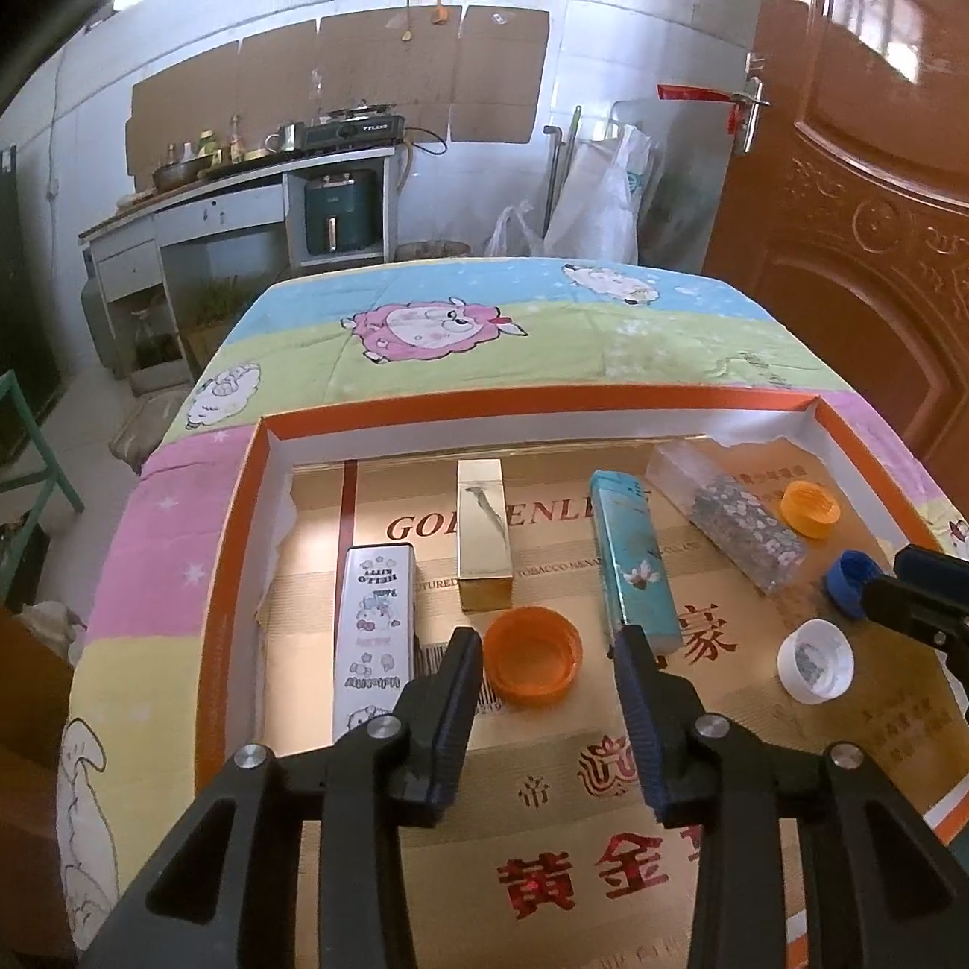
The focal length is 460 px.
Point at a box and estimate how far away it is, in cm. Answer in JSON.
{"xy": [483, 540], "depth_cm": 15.3}
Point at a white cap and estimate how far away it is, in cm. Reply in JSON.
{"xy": [815, 660], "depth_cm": 14.8}
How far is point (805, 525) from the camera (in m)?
0.193
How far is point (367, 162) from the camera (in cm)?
103.4
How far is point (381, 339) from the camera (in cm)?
28.4
